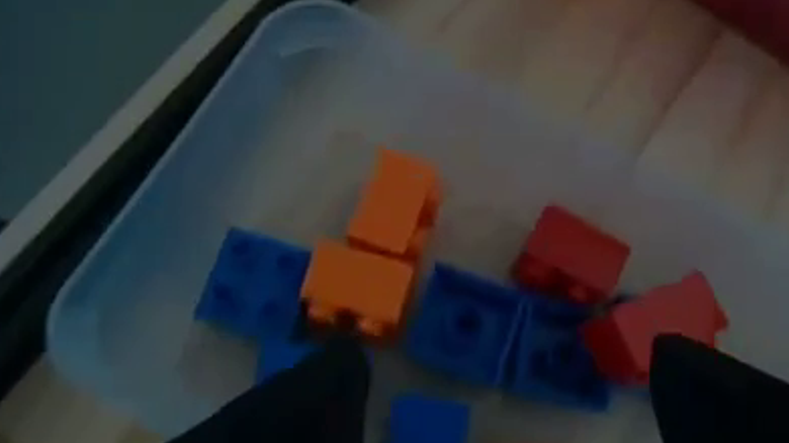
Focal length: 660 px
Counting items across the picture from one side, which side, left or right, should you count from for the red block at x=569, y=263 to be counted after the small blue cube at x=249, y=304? left
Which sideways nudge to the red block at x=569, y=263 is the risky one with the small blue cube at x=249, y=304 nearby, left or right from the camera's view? left
